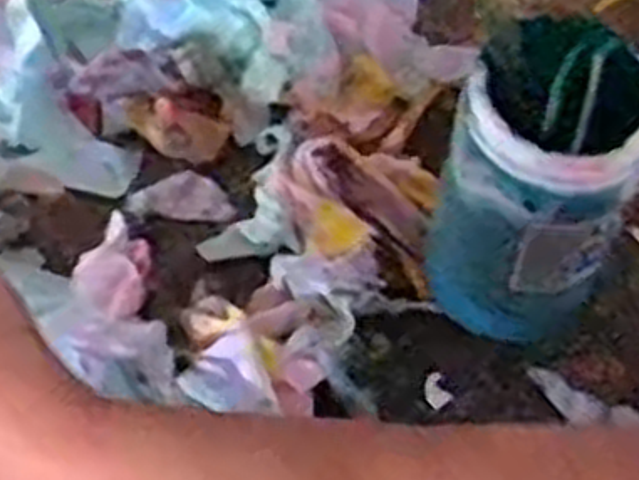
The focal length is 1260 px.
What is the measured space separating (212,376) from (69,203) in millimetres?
153

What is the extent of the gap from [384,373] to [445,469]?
0.728 ft

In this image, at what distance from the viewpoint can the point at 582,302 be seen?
691 millimetres

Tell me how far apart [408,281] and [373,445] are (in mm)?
235

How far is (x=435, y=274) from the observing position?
693 mm

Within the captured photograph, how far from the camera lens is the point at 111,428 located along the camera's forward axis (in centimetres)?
46.5

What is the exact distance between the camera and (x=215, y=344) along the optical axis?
2.116 feet

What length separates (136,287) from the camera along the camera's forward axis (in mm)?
667

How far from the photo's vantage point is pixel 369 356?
0.678 metres

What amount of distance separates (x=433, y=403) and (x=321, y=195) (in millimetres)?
126

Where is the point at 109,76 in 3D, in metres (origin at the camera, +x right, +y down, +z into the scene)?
(-0.122, -0.095, 0.732)

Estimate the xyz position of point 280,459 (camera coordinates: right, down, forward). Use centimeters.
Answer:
(-1.4, 8.0, 46.7)

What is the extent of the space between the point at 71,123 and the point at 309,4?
0.162 meters

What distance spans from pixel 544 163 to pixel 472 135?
0.120ft

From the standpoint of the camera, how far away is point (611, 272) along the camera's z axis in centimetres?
70.1

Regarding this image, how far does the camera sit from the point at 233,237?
715mm

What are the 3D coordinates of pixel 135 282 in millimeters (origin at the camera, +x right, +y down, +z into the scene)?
(-97, 22, 669)

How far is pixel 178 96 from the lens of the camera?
73.3 cm
